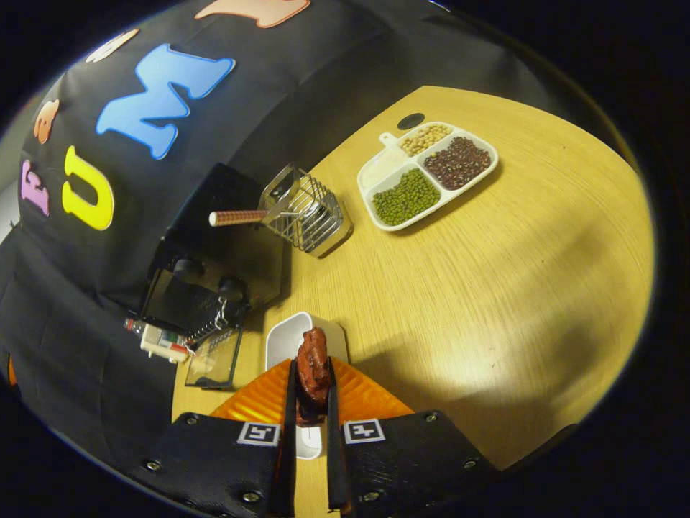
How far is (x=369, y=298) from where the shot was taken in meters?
0.22

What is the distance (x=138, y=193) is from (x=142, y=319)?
1.347 feet

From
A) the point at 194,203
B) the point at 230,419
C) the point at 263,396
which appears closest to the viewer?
the point at 230,419

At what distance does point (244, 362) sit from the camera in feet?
1.01

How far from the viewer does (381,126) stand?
1.197ft

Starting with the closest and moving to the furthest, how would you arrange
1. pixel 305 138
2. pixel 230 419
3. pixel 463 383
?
pixel 230 419
pixel 463 383
pixel 305 138

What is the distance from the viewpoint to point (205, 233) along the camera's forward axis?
248 millimetres

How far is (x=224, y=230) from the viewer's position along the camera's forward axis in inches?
10.82

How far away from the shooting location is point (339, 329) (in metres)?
0.21

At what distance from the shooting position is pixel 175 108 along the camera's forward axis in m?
0.31

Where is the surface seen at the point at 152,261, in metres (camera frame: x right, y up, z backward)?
(-0.243, -0.002, -0.219)

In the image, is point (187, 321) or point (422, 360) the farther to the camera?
point (187, 321)

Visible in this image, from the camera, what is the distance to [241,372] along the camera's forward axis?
0.977 feet

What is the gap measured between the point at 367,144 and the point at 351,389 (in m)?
0.41

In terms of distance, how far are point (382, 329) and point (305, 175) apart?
23.8 centimetres

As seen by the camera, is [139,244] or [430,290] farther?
[139,244]

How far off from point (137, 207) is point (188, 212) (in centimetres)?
46.4

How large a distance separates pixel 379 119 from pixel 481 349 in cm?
46.7

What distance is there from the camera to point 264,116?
385 millimetres

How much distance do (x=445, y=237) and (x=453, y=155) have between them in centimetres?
10.3

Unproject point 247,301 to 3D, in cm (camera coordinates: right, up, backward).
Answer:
(-14.2, -7.2, -31.2)

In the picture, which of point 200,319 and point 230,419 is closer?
point 230,419

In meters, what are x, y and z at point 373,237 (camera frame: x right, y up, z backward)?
(0.032, 0.026, -0.253)
